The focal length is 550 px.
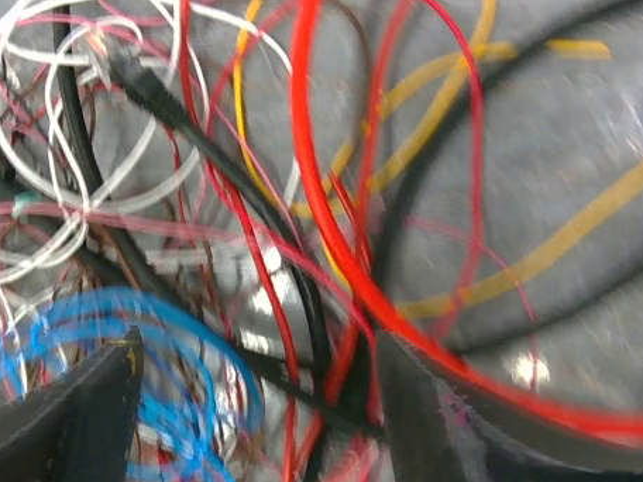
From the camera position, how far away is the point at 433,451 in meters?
0.100

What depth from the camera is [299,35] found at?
16.7 centimetres

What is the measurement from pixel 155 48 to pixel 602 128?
6.35 inches

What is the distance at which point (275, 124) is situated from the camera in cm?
20.4

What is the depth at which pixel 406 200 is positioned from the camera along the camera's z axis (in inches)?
7.43

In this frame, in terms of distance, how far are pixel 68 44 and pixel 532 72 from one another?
169mm

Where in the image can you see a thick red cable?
[382,298]

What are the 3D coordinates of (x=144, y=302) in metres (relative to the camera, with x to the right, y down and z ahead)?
(-0.061, 0.021, 0.185)

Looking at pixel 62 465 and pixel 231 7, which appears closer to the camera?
pixel 62 465

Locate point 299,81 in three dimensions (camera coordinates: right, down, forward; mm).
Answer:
(-7, -47, 165)

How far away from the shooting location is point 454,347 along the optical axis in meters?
0.186

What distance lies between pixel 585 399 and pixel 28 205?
207 mm

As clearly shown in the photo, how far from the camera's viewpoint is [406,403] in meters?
0.119

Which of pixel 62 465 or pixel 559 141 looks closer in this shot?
pixel 62 465

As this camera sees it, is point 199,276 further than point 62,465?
Yes

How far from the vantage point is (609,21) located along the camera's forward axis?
18.3cm

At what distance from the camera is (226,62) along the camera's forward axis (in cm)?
20.9

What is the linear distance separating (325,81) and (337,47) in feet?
0.041
